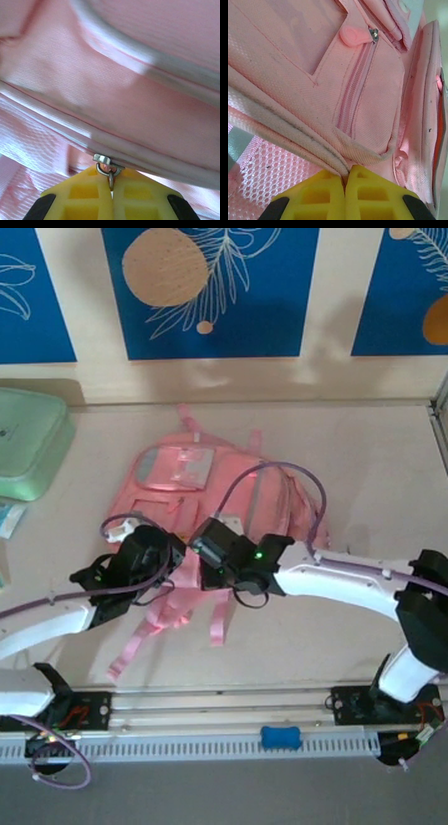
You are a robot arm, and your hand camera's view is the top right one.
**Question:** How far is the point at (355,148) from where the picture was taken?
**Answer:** That's 11.3 centimeters.

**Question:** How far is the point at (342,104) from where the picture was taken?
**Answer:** That's 13.4 centimeters.

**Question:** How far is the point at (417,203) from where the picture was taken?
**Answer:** That's 5.8 centimeters.

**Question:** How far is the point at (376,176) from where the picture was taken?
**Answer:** That's 7.8 centimeters.

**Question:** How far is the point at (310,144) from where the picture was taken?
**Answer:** That's 9.1 centimeters.

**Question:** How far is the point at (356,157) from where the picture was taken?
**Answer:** That's 11.5 centimeters.

